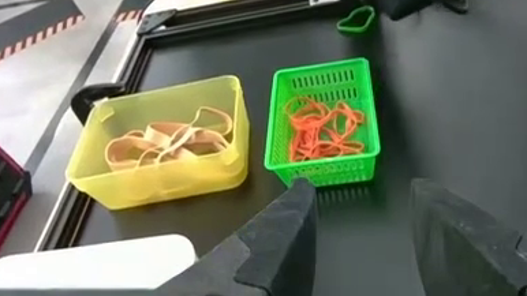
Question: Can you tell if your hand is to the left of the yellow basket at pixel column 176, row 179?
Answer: no

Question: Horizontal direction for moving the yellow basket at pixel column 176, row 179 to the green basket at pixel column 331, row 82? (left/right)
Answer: right

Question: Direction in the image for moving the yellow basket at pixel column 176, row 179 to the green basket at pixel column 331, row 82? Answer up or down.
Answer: up

